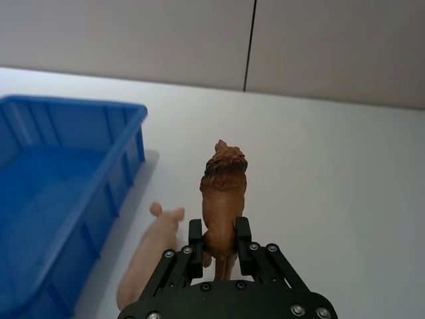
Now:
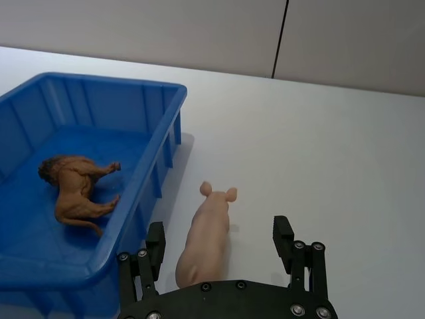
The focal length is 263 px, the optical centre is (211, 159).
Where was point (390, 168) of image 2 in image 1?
[346, 180]
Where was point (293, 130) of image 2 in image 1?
[257, 144]
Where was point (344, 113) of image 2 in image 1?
[309, 125]
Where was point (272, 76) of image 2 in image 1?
[244, 89]
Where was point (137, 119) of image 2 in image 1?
[102, 139]
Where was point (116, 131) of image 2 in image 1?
[82, 150]
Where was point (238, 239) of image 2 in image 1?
hidden
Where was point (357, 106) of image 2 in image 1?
[322, 118]
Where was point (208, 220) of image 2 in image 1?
[152, 242]
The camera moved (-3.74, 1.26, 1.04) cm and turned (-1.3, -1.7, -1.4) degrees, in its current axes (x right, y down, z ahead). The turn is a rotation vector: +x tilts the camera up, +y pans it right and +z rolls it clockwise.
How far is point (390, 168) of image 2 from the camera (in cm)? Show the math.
In image 1: (346, 180)
Lens distortion: small
Corrected for the turn = (346, 180) rotated by (1.3, 1.7, 1.4) degrees = (355, 178)
Disparity in x = 355 - 390 = -35 px
Pixels from centre = 355 - 211 = 144 px
Depth = (focal length · move right - pixels from centre · move ahead) / disparity = (263 · (-3.74) - 144 · 1.04) / (-35) = (-983.62 - 149.76) / (-35) = -1133.38 / (-35) = 32.4 cm
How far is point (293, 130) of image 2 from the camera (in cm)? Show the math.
In image 1: (257, 144)
Lens distortion: small
Corrected for the turn = (257, 144) rotated by (1.3, 1.7, 1.4) degrees = (266, 139)
Disparity in x = 266 - 293 = -27 px
Pixels from centre = 266 - 211 = 55 px
Depth = (focal length · move right - pixels from centre · move ahead) / disparity = (263 · (-3.74) - 55 · 1.04) / (-27) = (-983.62 - 57.2) / (-27) = -1040.82 / (-27) = 38.5 cm
